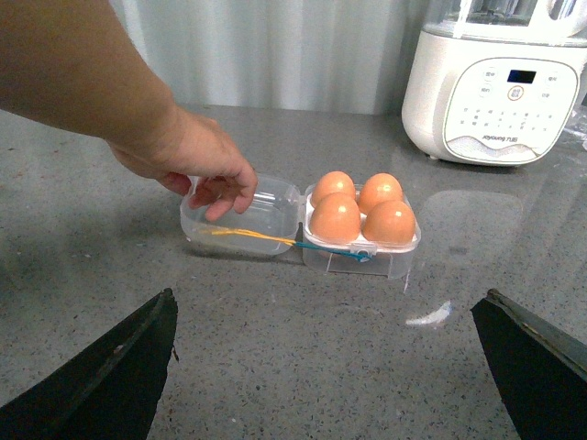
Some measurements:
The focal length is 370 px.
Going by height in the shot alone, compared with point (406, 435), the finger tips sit higher.
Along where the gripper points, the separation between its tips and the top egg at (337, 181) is 236 mm.
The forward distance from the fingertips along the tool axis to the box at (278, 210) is 283 mm.
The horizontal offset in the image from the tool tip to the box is 24 mm to the left.
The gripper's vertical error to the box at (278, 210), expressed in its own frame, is 119 mm down.
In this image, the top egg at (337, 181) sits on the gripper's right.
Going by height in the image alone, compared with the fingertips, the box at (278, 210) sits higher.
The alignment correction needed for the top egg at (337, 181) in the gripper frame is 32 mm to the right and 64 mm down.
